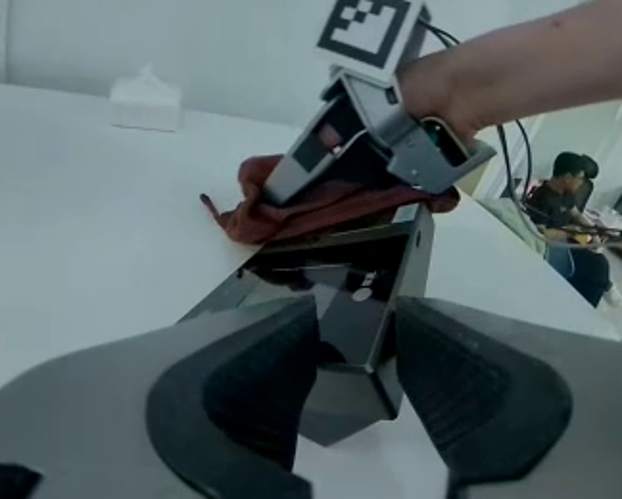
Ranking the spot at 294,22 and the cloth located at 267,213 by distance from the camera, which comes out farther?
It would be the spot at 294,22.
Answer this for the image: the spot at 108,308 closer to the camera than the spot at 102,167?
yes
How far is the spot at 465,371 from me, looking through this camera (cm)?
7.1cm, roughly.
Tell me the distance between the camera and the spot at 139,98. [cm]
It's about 33.7cm away.
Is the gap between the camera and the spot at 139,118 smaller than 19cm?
no
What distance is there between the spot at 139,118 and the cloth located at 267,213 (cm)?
Just about 27.1cm.
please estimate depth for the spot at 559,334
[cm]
Around 5.9cm.
